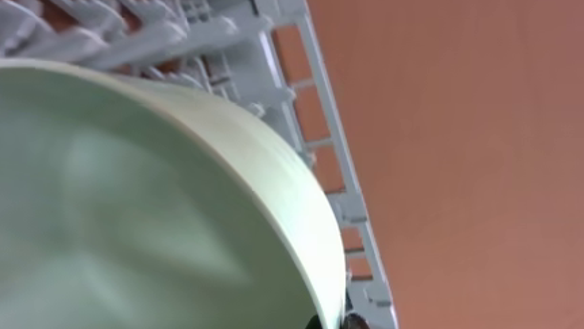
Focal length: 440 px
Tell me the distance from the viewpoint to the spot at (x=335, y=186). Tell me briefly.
The spot at (x=335, y=186) sits 41.4 centimeters from the camera.

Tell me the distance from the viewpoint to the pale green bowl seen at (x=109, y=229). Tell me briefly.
The pale green bowl seen at (x=109, y=229) sits 14.6 centimeters from the camera.

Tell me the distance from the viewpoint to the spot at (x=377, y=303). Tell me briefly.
The spot at (x=377, y=303) sits 42.1 centimeters from the camera.

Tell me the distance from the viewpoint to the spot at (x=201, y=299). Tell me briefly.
The spot at (x=201, y=299) sits 14.9 centimeters from the camera.

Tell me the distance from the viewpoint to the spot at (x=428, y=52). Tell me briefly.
The spot at (x=428, y=52) sits 42.0 centimeters from the camera.

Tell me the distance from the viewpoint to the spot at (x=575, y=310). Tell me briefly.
The spot at (x=575, y=310) sits 45.0 centimeters from the camera.

